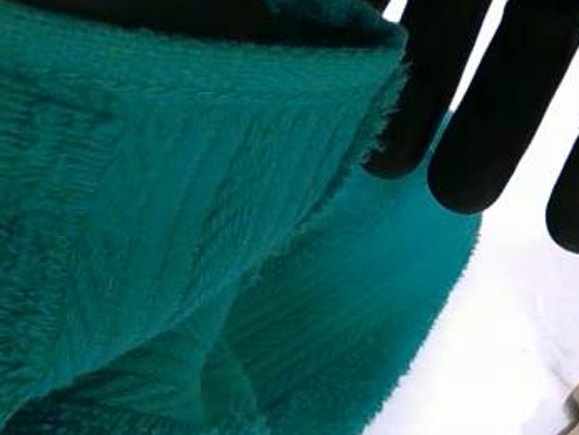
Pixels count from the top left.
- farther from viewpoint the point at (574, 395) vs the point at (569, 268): the point at (569, 268)
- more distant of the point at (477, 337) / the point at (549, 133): the point at (549, 133)
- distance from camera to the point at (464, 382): 267 mm
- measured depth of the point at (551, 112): 457 mm
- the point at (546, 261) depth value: 352 mm
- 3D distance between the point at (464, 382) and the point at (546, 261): 119 mm
